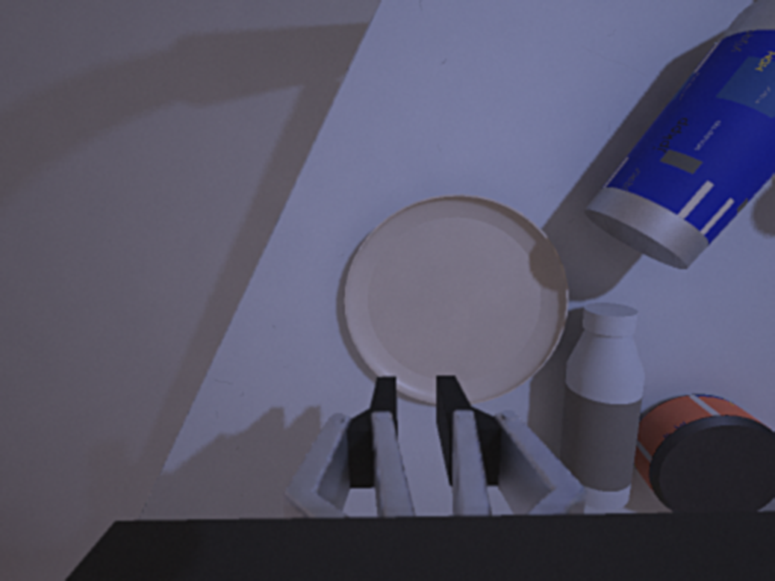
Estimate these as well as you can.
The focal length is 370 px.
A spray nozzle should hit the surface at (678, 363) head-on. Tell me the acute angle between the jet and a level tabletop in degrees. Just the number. 90
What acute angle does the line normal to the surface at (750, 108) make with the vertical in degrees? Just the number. 22
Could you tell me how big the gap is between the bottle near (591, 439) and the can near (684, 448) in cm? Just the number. 1.0
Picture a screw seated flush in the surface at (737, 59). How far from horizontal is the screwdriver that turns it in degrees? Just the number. 34
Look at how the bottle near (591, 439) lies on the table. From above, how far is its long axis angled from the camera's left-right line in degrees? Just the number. 87
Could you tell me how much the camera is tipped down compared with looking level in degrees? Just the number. 74
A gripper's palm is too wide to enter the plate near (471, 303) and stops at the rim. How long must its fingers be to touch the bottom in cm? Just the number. 0.9
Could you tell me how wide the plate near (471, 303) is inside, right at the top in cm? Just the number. 15.4
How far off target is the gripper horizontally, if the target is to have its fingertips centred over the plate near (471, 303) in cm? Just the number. 2.3
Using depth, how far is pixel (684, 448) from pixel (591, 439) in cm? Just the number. 6.4
